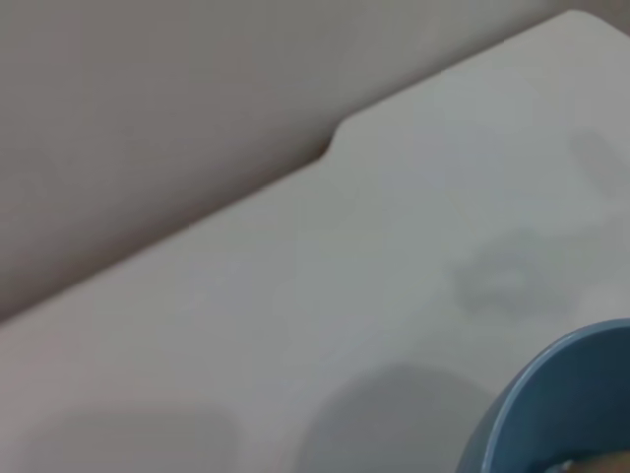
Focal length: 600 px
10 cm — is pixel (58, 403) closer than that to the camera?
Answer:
No.
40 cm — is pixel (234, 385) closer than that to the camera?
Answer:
Yes.
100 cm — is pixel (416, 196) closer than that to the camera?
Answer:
Yes.
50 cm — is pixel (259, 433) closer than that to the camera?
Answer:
Yes.
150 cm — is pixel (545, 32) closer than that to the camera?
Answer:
Yes.
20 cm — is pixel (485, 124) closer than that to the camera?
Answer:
No.
